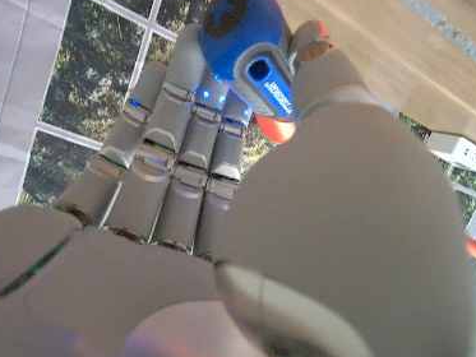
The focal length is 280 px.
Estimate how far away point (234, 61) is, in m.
0.102
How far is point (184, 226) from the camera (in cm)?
10.8
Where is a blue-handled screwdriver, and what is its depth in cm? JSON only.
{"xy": [245, 46], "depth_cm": 9.9}
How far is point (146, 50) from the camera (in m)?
0.465
